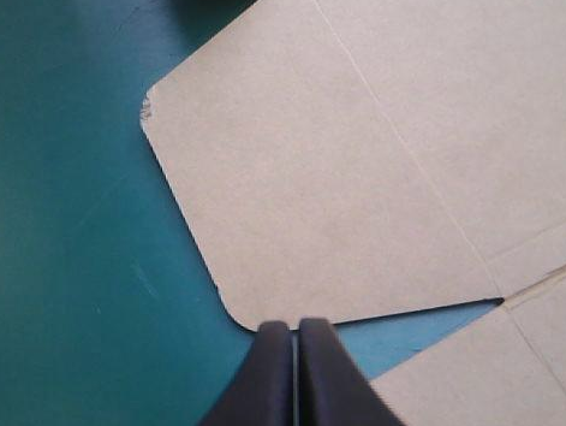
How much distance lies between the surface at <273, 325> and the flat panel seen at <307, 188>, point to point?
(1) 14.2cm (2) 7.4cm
(1)
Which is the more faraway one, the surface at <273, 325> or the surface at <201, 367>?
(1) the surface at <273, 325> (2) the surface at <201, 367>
(2)
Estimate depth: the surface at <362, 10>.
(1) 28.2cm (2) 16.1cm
(1)
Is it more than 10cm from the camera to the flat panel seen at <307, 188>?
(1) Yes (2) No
(1)
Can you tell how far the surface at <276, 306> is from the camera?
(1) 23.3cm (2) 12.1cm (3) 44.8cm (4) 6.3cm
(1)
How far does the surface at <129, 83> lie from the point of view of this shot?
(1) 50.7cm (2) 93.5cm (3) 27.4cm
(3)
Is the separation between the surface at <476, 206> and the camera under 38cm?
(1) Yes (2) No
(1)
